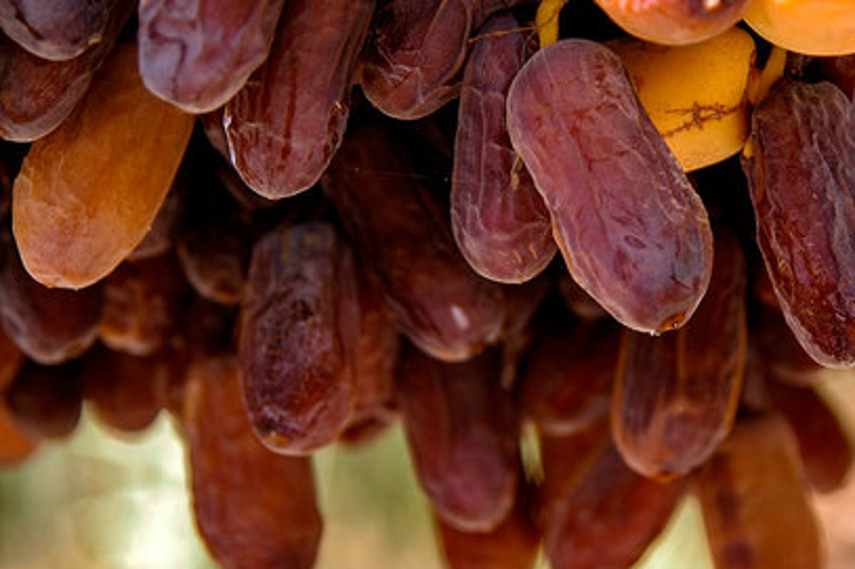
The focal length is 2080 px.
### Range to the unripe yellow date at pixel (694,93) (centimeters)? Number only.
27.6

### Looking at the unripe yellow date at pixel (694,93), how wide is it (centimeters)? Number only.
1.9

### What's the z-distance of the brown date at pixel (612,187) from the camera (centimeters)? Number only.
25.7

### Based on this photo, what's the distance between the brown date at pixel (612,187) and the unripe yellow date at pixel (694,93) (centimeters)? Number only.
2.6

